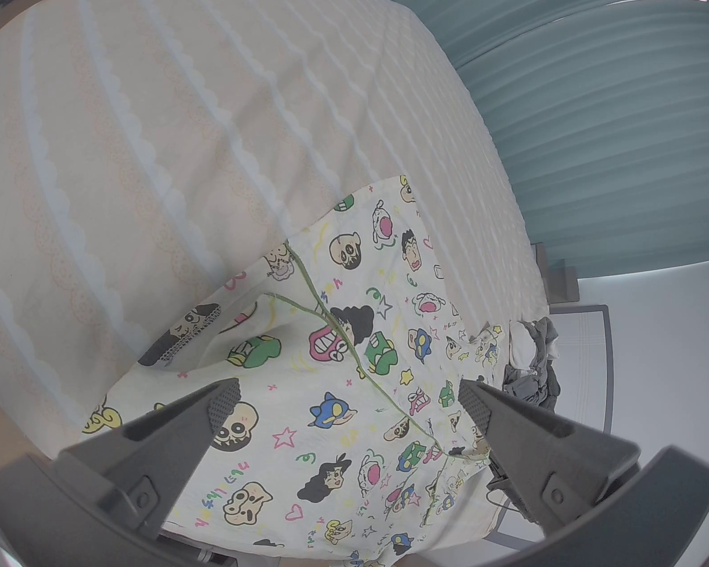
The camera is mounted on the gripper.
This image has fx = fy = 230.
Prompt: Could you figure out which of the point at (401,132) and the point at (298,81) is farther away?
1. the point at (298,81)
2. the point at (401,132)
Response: 2

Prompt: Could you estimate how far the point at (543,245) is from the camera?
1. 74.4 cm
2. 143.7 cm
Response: 2

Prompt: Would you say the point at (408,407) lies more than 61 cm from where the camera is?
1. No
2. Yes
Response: 1

